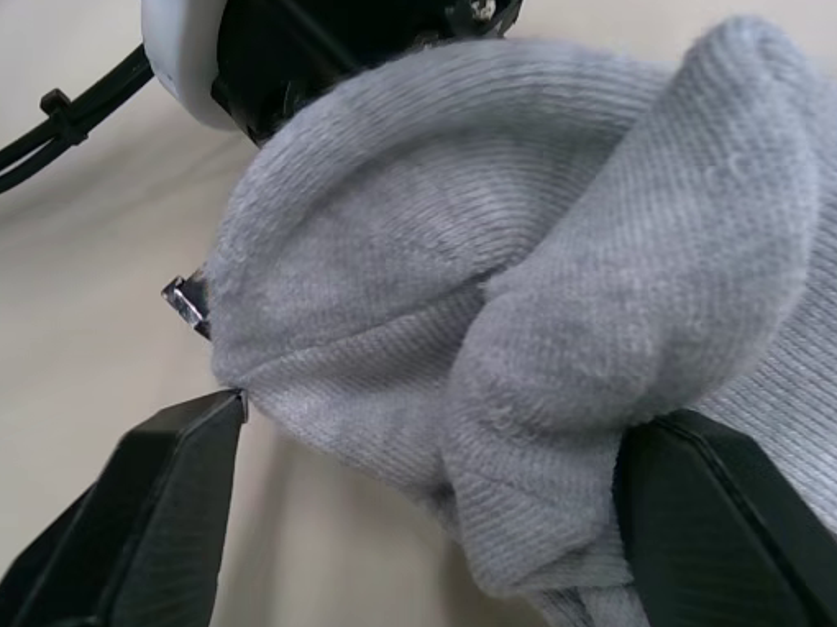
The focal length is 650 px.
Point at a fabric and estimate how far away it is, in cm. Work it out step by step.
Position in the image: (511, 250)
Edge pixels: (423, 505), (790, 44)
Span in pixels = √((790 − 423)² + (505 − 44)²) = 589 px
Actual span ≈ 7.5 cm
Distance = focal length × actual span / span in pixels = 650 × 7.5 / 589 = 8.3 cm
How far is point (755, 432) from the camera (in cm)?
8.6
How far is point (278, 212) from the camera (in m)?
0.087
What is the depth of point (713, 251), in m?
0.064
